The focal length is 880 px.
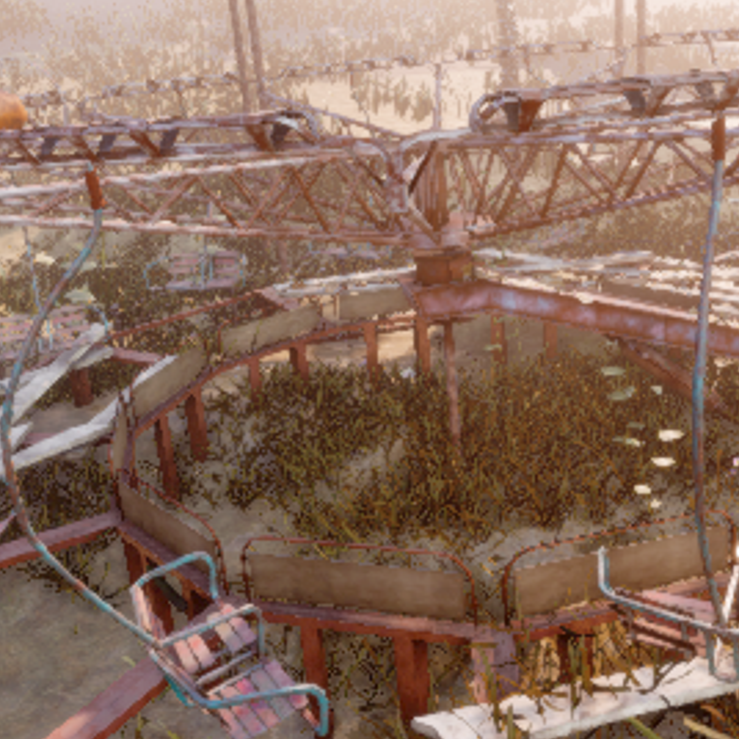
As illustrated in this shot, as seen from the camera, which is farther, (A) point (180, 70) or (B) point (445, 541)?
(A) point (180, 70)

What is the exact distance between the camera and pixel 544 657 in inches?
246

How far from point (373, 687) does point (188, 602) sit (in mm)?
1499

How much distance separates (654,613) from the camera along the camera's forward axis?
422 cm

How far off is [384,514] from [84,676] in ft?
9.33

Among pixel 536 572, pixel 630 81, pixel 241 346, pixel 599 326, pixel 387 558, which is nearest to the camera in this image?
pixel 630 81

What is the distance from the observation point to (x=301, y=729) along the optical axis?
6.51 m

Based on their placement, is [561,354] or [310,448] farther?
[561,354]

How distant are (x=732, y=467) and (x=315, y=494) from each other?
165 inches

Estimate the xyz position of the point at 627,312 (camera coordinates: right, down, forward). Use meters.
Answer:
(2.58, -0.59, 8.66)

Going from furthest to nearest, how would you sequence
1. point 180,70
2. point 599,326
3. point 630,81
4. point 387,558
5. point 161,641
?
1. point 180,70
2. point 599,326
3. point 387,558
4. point 161,641
5. point 630,81

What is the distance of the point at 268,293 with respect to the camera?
1377cm

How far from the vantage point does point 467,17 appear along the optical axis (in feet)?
141

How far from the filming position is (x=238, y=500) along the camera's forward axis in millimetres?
9640

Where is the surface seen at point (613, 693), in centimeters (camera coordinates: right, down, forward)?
(135, 176, 496)

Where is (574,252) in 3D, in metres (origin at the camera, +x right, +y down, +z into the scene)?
(3.69, -2.13, 15.49)

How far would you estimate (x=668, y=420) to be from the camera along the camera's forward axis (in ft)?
29.4

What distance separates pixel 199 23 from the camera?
44835mm

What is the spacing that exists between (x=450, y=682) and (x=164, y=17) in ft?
149

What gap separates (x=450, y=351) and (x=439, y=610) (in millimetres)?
3422

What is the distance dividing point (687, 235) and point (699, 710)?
1213 cm

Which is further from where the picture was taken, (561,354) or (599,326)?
(561,354)

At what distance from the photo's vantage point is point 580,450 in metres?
8.93
